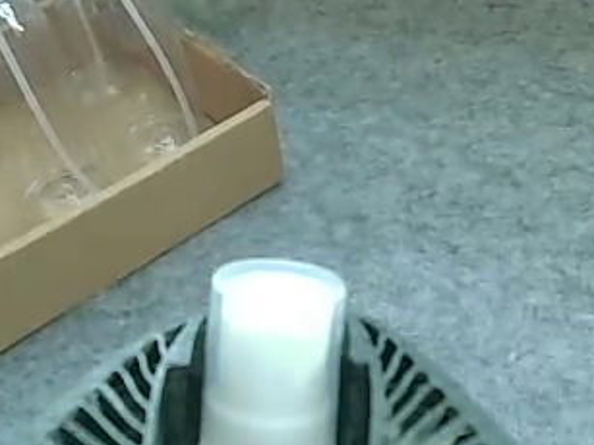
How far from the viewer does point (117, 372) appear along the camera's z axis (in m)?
0.106

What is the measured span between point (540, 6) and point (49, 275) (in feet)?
0.853

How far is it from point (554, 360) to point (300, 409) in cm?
18.7

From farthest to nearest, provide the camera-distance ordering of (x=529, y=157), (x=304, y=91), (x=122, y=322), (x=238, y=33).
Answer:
(x=238, y=33) → (x=304, y=91) → (x=529, y=157) → (x=122, y=322)

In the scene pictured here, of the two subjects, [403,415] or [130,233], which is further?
[130,233]

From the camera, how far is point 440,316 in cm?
29.6

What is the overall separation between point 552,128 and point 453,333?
111mm

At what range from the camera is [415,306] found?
0.301m

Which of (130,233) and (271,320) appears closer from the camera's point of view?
(271,320)

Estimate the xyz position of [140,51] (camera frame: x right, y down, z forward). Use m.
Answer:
(-0.061, -0.067, 0.339)

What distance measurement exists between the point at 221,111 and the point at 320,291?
0.267 m

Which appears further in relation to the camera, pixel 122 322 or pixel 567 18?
pixel 567 18

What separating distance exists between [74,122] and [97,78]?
0.121ft

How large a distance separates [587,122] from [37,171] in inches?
9.23

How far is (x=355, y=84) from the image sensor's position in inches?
15.53

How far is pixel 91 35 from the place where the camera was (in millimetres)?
339

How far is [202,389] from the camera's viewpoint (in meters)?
0.113

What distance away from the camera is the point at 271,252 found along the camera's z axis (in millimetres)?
330

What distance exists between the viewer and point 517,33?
0.401 m

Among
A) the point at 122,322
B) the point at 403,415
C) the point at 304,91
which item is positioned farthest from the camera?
the point at 304,91

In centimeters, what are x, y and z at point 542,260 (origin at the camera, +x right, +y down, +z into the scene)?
(8.6, 1.3, 30.5)

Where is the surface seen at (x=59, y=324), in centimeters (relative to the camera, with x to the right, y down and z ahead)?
(-8.6, 3.7, 32.1)

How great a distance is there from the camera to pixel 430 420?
0.318ft
